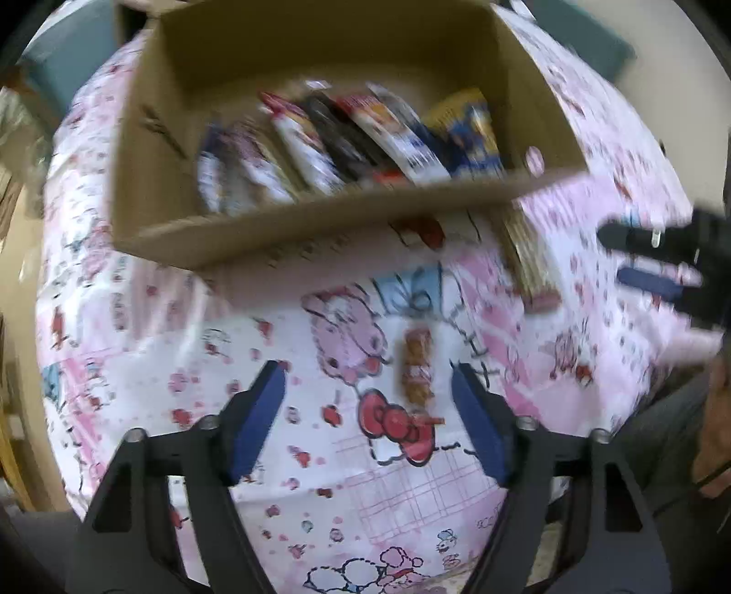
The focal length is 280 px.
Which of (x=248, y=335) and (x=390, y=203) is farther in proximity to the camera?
(x=248, y=335)

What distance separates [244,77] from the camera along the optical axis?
184 millimetres

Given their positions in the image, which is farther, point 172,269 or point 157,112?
point 172,269

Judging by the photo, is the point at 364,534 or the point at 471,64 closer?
the point at 364,534

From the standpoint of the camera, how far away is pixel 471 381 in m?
0.098

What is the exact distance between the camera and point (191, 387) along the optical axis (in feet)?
0.483

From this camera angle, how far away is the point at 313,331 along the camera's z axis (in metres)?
0.174

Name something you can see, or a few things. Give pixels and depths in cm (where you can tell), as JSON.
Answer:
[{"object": "pink cartoon-print sheet", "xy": [183, 366], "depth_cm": 15.0}, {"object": "small orange snack packet", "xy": [417, 366], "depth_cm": 17.4}, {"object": "cardboard box", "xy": [293, 229]}]

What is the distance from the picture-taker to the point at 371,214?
0.507 feet

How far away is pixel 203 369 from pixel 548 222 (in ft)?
1.006

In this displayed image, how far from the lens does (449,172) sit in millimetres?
208

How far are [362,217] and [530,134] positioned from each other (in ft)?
0.549

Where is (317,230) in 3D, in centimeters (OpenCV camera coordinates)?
(-3.0, -3.7, 16.4)

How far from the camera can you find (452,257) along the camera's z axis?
203 mm

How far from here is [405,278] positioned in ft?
0.635

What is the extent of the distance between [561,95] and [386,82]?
387 mm

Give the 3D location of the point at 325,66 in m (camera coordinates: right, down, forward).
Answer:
(-0.040, -0.214, 0.201)

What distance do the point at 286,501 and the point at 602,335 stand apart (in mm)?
294
